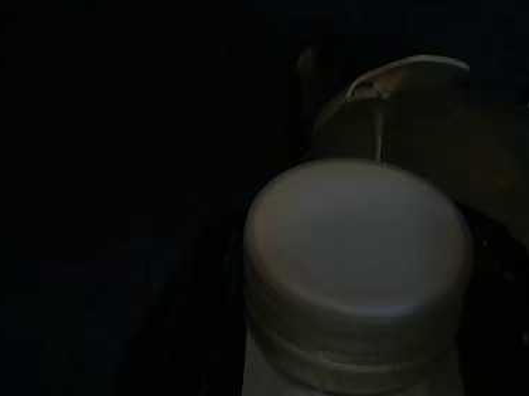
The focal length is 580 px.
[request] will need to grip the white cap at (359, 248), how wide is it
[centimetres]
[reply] 3.2 centimetres
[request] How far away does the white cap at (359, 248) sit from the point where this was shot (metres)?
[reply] 0.084 metres
